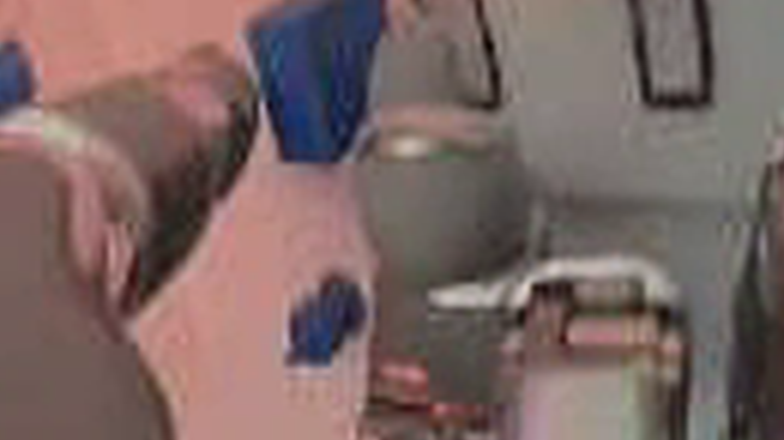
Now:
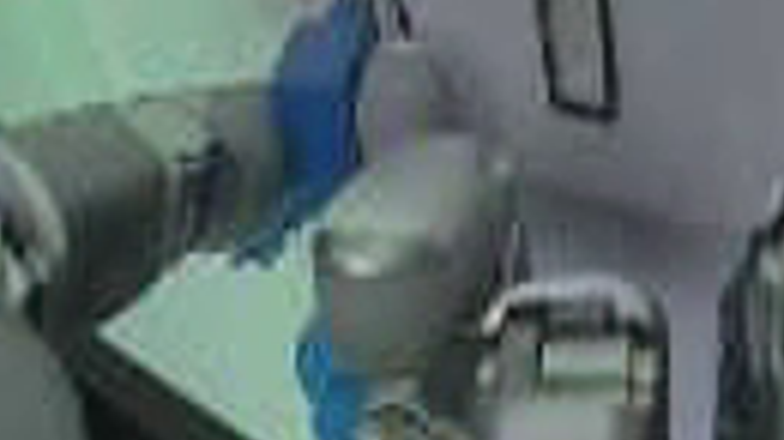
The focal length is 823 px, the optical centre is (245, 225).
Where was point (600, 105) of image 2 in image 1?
[694, 91]
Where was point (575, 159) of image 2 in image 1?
[649, 164]
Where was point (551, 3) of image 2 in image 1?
out of view
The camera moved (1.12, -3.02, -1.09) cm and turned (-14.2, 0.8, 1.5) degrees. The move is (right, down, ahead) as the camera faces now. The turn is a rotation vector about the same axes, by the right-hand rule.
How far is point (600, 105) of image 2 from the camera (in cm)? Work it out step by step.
In image 1: (694, 91)
Lens distortion: too large to triangulate
Depth by eye ≈ 11.7 cm
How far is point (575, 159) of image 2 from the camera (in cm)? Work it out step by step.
In image 1: (649, 164)
Lens distortion: too large to triangulate
Depth by eye ≈ 12.5 cm
